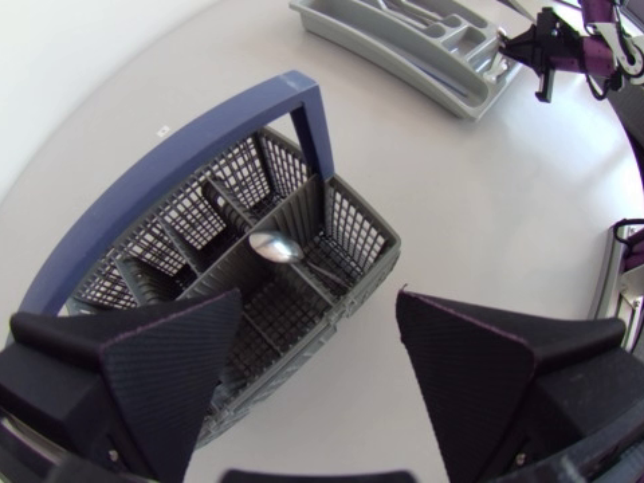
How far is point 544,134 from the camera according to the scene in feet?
1.174

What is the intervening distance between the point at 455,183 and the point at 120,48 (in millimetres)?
655

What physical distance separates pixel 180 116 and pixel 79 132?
228 mm

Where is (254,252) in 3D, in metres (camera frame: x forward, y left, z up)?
(0.220, 0.050, -0.009)

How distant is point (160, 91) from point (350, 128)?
0.322 meters

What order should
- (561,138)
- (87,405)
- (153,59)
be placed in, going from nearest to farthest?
(87,405) < (561,138) < (153,59)

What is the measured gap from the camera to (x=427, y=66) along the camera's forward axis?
1.295ft

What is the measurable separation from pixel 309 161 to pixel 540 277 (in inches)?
11.77

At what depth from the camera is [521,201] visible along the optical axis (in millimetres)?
321

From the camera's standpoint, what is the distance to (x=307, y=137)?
0.154m

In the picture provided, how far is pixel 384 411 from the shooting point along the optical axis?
0.837 ft

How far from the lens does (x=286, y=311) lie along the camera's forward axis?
0.928 ft

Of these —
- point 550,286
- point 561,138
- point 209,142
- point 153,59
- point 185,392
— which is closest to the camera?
point 185,392

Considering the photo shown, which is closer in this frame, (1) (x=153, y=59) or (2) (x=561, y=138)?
(2) (x=561, y=138)

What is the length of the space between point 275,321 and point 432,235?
18.4 cm

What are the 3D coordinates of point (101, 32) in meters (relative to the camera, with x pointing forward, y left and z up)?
(0.360, 0.424, 0.389)

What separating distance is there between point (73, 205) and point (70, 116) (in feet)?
0.797

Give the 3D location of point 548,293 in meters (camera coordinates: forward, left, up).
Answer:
(0.283, -0.265, -0.066)

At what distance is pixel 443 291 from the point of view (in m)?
0.291

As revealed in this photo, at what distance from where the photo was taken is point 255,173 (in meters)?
0.271

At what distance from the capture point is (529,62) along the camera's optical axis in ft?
0.984

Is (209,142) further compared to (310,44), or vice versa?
(310,44)

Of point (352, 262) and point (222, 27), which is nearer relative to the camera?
point (352, 262)
